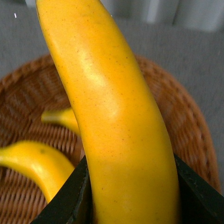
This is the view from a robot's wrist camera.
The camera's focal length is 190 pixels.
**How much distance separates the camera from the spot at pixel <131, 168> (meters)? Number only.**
0.067

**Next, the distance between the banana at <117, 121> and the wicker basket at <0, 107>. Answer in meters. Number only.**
0.196

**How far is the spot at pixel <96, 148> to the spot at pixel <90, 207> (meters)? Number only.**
0.027

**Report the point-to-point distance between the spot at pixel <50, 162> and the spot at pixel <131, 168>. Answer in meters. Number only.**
0.142

